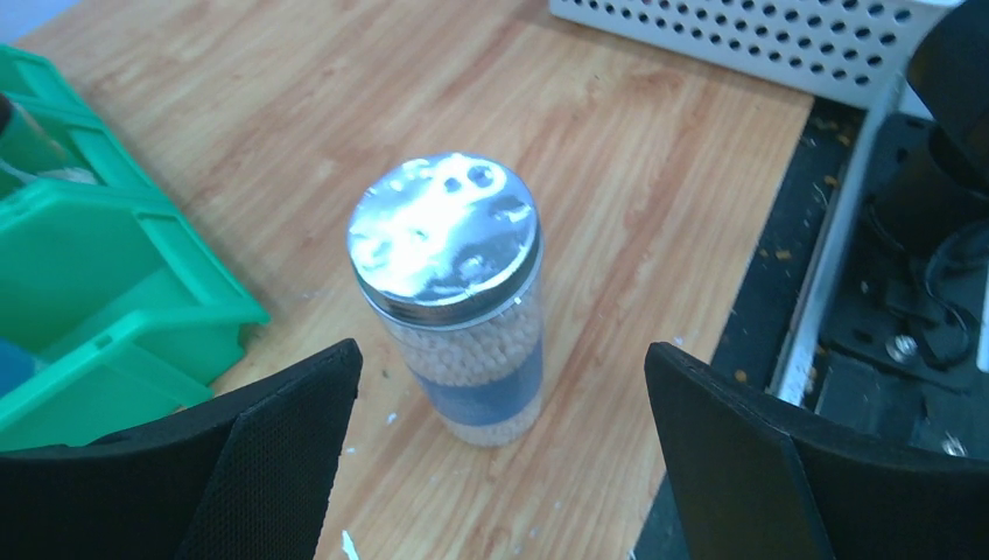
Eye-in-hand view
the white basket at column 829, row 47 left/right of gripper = right
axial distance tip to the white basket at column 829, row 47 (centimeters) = 26.7
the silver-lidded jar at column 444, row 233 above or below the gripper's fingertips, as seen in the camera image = above
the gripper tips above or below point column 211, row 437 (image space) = above
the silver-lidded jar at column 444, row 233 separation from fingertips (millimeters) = 37
